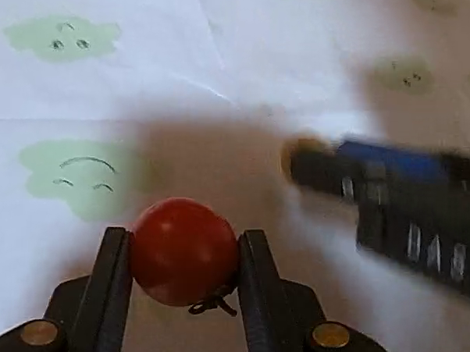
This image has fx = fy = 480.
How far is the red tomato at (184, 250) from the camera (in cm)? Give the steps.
True size ≈ 2.7 cm
Edges: (184, 198), (184, 306)
Size in pixels = 306 − 198 = 108 px
Depth = focal length × true size / size in pixels = 480 × 2.7 / 108 = 12.0 cm
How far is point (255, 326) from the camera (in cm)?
9.1
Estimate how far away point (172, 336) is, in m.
0.170
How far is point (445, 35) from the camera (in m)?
0.398
